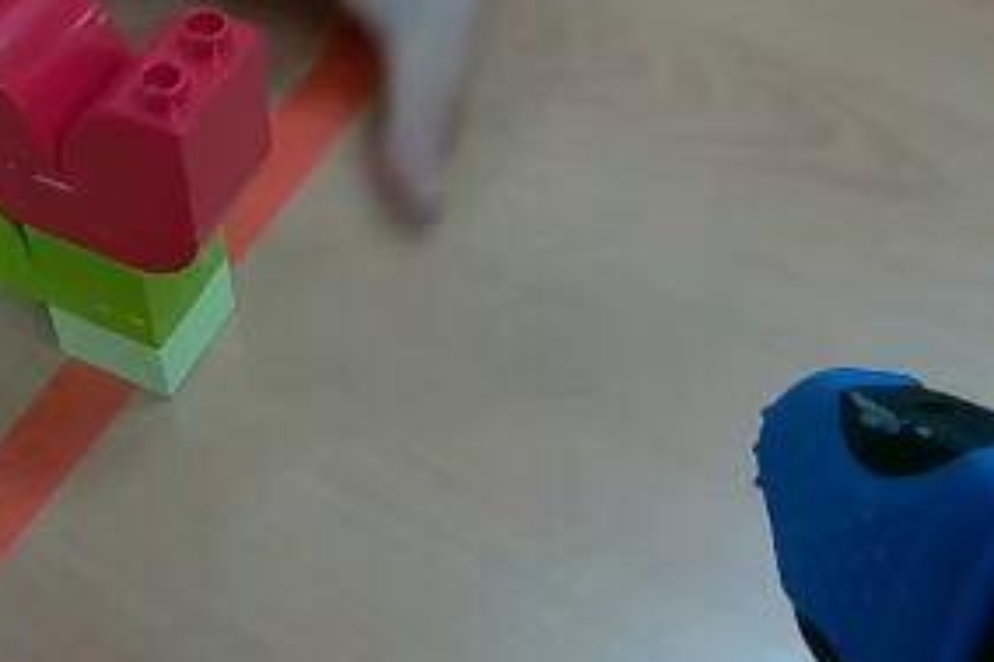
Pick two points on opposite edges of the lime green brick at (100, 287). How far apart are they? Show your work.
Actual span ≈ 3.9 cm
Endpoints: (35, 286), (203, 289)
Span in pixels = √((203 - 35)² + (289 - 286)²) = 168 px
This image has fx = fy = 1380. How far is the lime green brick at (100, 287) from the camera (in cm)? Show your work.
Distance from the camera = focal length · actual span / span in pixels = 1380 · 3.9 / 168 = 32.0 cm
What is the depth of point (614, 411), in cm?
32.7
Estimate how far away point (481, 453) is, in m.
0.322
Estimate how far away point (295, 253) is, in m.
0.356
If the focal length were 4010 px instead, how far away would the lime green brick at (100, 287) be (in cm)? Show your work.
Distance from the camera = focal length · actual span / span in pixels = 4010 · 3.9 / 168 = 93.1 cm
